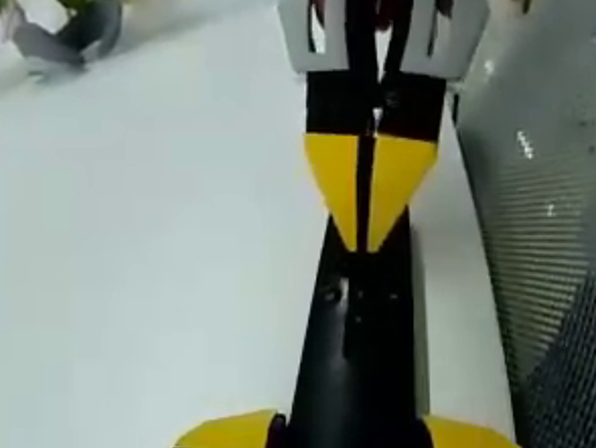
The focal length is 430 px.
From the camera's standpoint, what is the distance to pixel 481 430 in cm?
8.9

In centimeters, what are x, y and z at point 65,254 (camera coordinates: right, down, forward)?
(-12.5, 1.7, 20.6)

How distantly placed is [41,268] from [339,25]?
7.38 inches

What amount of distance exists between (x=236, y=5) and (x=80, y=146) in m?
0.589

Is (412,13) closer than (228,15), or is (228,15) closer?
(412,13)

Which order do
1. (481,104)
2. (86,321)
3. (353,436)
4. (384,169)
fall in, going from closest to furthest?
(353,436) < (384,169) < (86,321) < (481,104)

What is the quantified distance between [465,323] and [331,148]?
0.085 metres

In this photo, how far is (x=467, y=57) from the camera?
0.124 m

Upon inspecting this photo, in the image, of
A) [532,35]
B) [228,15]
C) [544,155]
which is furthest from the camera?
[228,15]

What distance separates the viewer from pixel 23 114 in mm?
386

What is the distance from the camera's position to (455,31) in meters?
0.122

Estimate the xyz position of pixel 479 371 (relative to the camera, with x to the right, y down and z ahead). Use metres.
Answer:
(0.064, 0.054, 0.137)

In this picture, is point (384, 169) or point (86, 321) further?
point (86, 321)

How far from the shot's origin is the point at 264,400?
5.49 inches

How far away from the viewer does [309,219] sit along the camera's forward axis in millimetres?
216

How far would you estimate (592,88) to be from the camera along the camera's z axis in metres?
0.169

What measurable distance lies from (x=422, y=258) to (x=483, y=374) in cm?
6.4

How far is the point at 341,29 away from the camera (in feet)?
0.444

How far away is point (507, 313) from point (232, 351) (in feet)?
0.405

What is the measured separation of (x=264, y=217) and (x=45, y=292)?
0.120m

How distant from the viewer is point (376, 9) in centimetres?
14.4

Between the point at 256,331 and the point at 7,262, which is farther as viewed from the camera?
the point at 7,262

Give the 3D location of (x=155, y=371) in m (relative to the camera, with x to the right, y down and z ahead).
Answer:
(-0.055, 0.056, 0.150)
